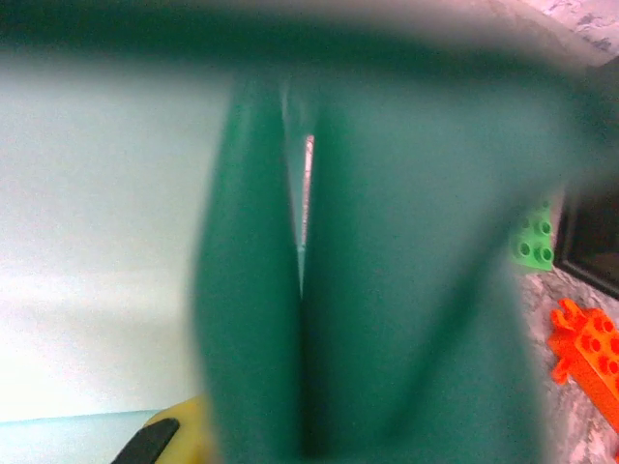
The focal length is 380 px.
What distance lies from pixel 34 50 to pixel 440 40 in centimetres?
24.2

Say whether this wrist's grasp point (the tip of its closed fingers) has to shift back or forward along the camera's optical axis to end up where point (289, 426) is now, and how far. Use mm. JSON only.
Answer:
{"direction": "back", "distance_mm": 32}

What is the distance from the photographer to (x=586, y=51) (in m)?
0.309

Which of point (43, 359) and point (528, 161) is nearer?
point (43, 359)

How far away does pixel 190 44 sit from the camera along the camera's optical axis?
0.206 metres

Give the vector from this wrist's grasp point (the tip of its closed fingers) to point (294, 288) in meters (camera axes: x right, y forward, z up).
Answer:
(-0.009, 0.097, 0.007)

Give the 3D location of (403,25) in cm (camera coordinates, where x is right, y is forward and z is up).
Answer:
(6.3, 25.5, 14.1)

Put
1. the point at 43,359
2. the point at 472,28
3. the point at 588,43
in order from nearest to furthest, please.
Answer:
the point at 43,359, the point at 472,28, the point at 588,43

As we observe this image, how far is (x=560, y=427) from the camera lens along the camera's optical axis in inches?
8.58

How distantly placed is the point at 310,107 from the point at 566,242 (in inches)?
7.30

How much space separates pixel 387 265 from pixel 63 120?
0.174m

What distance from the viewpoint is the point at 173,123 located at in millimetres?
192

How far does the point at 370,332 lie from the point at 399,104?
14.0 centimetres

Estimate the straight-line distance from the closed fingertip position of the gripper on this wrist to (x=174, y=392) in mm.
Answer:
98

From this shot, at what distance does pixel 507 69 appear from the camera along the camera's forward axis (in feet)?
0.892

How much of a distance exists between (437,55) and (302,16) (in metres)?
0.095

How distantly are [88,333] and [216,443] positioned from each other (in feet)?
0.414

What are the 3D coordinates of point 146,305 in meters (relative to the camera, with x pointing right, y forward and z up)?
(-0.073, 0.168, -0.033)

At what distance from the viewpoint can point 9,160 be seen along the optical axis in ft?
0.539

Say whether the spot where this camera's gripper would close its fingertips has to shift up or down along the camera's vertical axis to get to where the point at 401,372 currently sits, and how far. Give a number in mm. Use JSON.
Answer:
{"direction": "down", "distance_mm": 33}

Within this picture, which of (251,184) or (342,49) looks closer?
(251,184)

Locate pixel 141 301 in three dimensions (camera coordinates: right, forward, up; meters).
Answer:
(-0.075, 0.168, -0.031)

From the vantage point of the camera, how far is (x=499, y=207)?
9.15 inches

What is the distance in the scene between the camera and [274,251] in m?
0.189

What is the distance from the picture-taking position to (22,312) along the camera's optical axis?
0.153 m

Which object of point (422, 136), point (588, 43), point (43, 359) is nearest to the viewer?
point (43, 359)
